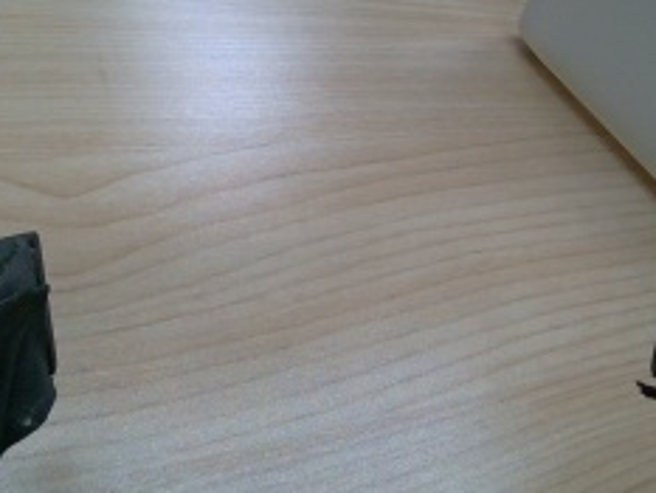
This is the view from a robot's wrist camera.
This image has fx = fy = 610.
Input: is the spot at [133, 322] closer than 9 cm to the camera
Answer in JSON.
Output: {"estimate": false}
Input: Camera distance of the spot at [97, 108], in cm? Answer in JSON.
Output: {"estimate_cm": 17.0}
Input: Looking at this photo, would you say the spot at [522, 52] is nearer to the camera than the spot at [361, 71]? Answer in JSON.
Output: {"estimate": false}
